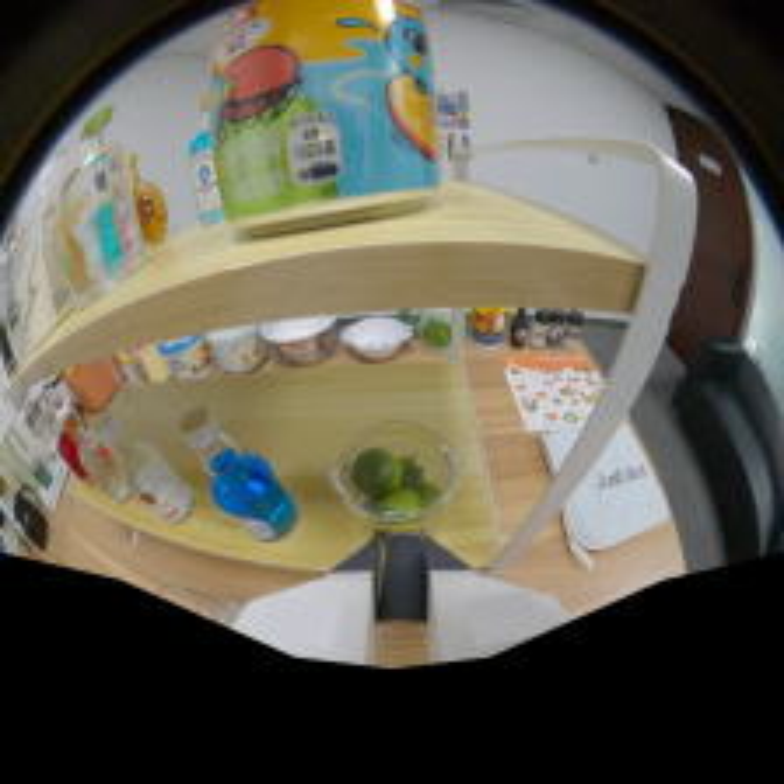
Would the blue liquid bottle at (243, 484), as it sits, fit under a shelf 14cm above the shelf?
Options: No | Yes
Yes
